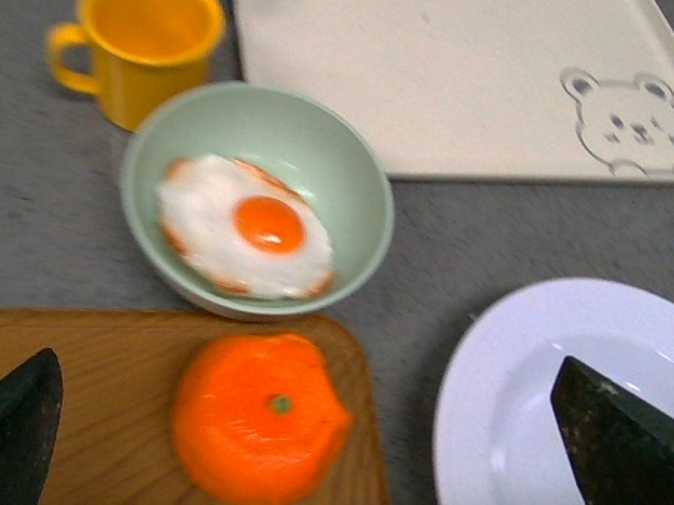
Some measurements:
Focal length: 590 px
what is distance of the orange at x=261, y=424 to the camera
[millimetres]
Close to 225 mm.
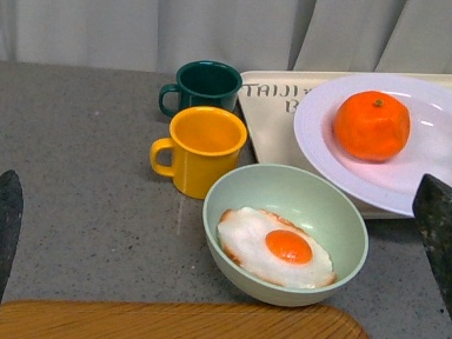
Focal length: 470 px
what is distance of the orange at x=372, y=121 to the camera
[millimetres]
Close to 490 mm.
